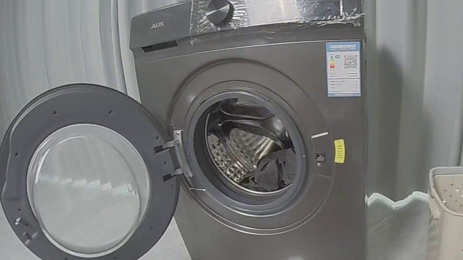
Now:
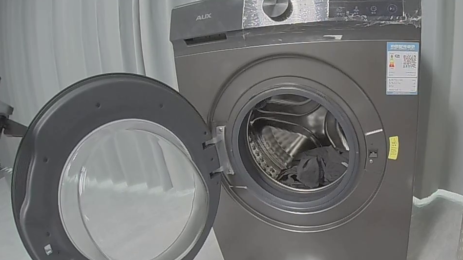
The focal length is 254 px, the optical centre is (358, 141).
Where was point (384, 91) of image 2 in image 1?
[325, 93]
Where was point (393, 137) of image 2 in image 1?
[339, 140]
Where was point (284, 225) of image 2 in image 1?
[242, 227]
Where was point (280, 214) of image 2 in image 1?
[237, 217]
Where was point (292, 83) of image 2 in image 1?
[238, 87]
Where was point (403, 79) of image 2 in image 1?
[344, 80]
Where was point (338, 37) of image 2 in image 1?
[279, 40]
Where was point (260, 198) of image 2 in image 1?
[217, 200]
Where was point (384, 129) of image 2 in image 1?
[329, 132]
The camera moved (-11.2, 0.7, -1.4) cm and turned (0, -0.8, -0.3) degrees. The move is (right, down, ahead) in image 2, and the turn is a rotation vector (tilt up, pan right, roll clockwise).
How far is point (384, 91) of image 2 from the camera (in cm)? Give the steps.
Same point in image 1: (325, 93)
Lens distortion: small
With the camera's turn undone = (325, 93) rotated by (0, 0.8, 0.3) degrees = (329, 93)
Parallax in x = 329 - 384 = -55 px
Pixels from centre = 329 - 358 = -29 px
Depth = (focal length × move right - pixels from centre × move ahead) / parallax = (254 × (-11.2) - (-29) × (-1.4)) / (-55) = (-2844.8 - 40.6) / (-55) = -2885.4 / (-55) = 52.5 cm
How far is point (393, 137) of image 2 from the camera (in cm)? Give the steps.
Same point in image 1: (339, 140)
Lens distortion: small
With the camera's turn undone = (339, 140) rotated by (0, 0.8, 0.3) degrees = (343, 140)
Parallax in x = 343 - 393 = -50 px
Pixels from centre = 343 - 358 = -15 px
Depth = (focal length × move right - pixels from centre × move ahead) / parallax = (254 × (-11.2) - (-15) × (-1.4)) / (-50) = (-2844.8 - 21) / (-50) = -2865.8 / (-50) = 57.3 cm
